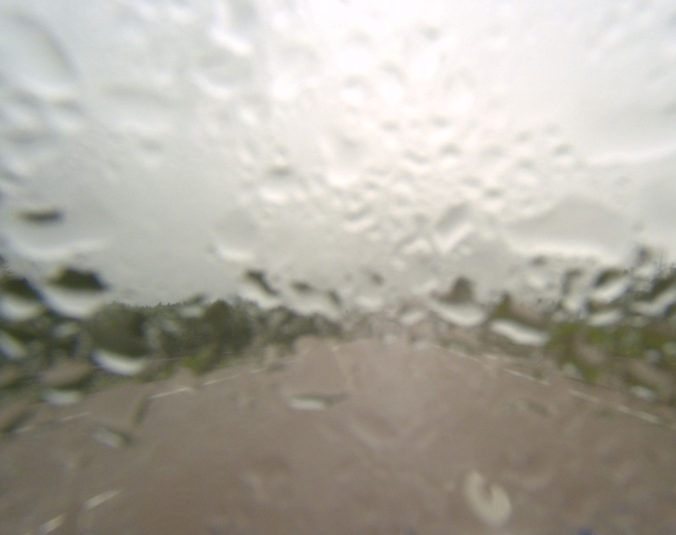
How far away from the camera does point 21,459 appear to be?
686cm

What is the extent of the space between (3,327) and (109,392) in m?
44.3

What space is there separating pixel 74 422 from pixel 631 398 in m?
12.2

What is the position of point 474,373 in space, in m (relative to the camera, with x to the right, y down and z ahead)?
(5.38, 4.15, 16.63)

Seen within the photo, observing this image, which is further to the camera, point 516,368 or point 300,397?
point 516,368

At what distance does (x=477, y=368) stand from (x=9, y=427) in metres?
16.0

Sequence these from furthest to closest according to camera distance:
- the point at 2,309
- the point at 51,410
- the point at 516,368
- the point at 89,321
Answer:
the point at 89,321 > the point at 2,309 > the point at 516,368 > the point at 51,410

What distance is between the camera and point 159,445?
7.26m

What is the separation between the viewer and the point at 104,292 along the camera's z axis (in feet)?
182

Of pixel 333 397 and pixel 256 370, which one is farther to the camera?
pixel 256 370

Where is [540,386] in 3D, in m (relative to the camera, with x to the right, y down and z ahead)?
(5.90, 3.43, 12.03)

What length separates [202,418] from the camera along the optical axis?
9.51 meters

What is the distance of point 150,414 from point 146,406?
1.37 m

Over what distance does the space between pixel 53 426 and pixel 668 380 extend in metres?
12.5

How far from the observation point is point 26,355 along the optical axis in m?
48.0

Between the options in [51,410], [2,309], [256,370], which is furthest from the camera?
[2,309]

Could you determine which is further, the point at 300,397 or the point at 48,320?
the point at 48,320

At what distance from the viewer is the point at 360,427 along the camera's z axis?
7.50 m

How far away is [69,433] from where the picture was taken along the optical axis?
8645mm

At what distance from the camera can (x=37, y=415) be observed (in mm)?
11178

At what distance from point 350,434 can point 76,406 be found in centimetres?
881

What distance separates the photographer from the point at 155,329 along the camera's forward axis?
2898 inches

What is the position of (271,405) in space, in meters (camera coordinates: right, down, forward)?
(-1.57, 3.40, 10.83)
